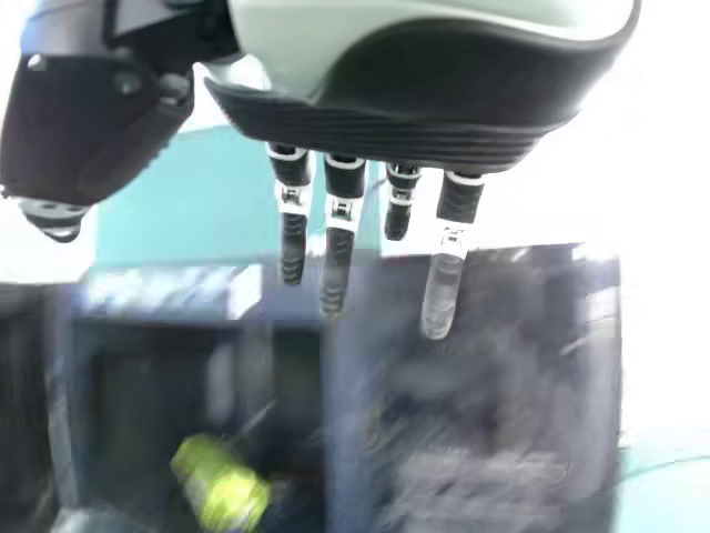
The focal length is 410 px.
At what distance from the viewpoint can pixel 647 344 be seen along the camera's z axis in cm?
48.8

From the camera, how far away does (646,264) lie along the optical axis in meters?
0.502

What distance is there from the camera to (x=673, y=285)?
1.600 ft

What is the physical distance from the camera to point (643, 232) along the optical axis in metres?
0.508

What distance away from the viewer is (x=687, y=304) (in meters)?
0.479

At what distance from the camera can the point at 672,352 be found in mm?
475

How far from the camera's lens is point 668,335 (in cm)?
48.1

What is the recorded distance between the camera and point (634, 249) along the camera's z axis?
0.509 m

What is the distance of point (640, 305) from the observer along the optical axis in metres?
0.498

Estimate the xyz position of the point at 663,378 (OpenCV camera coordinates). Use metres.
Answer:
(0.424, 0.200, 0.470)
